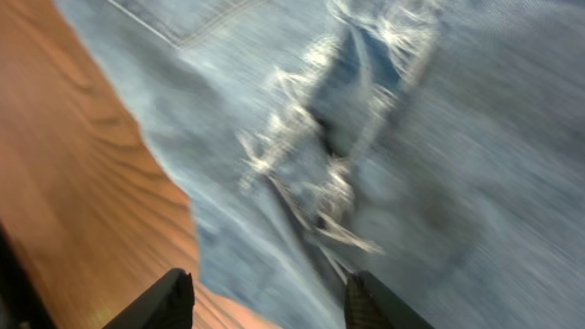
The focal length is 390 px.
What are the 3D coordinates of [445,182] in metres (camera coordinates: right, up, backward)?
(0.068, -0.008, -0.177)

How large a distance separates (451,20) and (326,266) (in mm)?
132

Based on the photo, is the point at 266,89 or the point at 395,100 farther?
the point at 266,89

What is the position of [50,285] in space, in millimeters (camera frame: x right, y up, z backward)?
(-216, -108, -334)

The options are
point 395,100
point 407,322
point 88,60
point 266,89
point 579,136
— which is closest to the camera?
point 407,322

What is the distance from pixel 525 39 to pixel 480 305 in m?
0.113

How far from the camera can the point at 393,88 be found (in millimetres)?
183

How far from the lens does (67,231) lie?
31.5 cm

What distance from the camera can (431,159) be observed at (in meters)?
0.179

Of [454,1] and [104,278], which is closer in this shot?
[454,1]

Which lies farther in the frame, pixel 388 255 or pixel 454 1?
pixel 388 255

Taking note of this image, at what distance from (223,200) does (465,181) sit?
129 millimetres

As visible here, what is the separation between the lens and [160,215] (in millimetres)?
261

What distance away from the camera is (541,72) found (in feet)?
0.513

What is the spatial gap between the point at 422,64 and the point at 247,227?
0.128m

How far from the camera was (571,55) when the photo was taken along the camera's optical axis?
0.498ft

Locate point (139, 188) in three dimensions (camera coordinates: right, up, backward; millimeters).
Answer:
(-109, -17, -268)

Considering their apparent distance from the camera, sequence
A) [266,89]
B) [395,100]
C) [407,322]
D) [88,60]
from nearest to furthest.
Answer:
[407,322], [395,100], [266,89], [88,60]

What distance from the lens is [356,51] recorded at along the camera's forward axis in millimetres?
188

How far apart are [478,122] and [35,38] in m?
0.341

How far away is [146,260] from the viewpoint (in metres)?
0.272

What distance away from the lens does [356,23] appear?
0.613 feet
